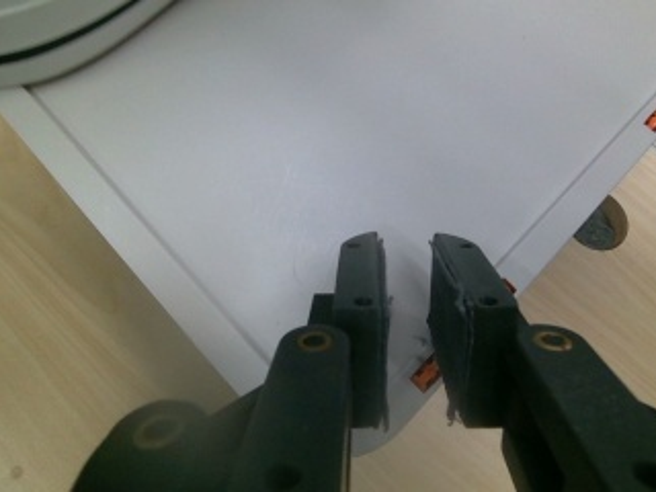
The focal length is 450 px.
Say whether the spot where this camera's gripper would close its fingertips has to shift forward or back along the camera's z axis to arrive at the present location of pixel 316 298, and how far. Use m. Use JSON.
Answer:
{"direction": "back", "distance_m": 0.024}

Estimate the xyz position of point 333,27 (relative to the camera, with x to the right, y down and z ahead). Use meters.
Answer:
(0.002, -0.066, 0.135)

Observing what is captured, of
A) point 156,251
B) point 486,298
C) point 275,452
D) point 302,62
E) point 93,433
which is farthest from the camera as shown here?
point 93,433

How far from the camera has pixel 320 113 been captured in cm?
11.6

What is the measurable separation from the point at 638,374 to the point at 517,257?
25.2 centimetres

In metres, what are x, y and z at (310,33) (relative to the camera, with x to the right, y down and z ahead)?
(-0.005, -0.062, 0.131)

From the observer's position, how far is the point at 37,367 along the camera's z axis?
271 millimetres

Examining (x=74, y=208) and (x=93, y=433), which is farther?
(x=74, y=208)

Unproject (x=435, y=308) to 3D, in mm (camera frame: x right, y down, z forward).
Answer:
(22, 12, 87)

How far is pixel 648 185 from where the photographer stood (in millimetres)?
317

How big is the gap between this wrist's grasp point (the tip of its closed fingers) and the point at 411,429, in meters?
0.180

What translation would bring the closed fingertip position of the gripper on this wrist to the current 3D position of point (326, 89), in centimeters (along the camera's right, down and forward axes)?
(-1.9, -5.1, 1.0)

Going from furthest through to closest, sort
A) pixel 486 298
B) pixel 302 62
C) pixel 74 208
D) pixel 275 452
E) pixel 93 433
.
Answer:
pixel 74 208 > pixel 93 433 > pixel 302 62 > pixel 486 298 > pixel 275 452

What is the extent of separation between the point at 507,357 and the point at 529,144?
2.47 inches

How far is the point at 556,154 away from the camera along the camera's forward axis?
0.351 ft

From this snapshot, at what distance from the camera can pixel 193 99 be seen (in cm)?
11.8

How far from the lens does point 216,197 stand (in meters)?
0.102

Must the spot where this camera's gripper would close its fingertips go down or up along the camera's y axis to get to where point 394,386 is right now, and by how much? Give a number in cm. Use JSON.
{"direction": "down", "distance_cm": 1.9}

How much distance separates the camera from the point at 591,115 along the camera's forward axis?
0.115m

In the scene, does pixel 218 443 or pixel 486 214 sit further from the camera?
pixel 486 214

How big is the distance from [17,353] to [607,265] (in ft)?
1.247

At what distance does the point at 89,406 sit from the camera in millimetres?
263

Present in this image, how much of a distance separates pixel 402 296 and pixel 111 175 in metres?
0.071

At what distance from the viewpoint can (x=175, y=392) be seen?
10.46 inches

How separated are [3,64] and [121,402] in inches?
7.73

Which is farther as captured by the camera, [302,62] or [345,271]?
[302,62]
